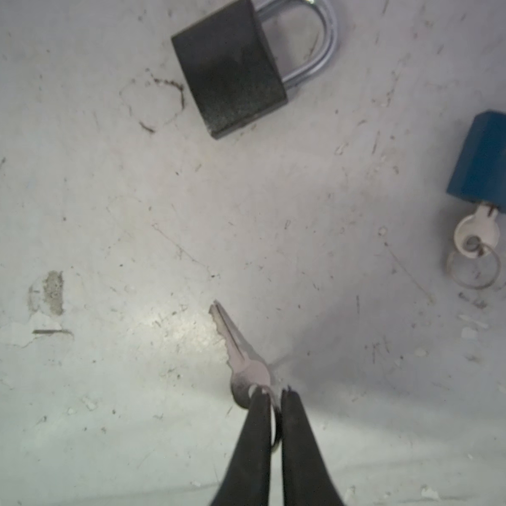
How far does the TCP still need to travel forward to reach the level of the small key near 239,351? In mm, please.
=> 22 mm
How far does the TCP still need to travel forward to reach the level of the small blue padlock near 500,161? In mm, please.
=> 26 mm
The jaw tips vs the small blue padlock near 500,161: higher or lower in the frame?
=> lower
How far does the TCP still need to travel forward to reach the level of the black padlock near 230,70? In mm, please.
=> 42 mm
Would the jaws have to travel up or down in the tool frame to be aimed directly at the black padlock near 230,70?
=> up
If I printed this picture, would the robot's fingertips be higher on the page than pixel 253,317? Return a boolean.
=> false
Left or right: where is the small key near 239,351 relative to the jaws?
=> left
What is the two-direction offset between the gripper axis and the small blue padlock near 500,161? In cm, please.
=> 7.1 cm to the right / 7.0 cm up
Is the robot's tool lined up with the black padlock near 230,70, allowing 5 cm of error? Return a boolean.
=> false
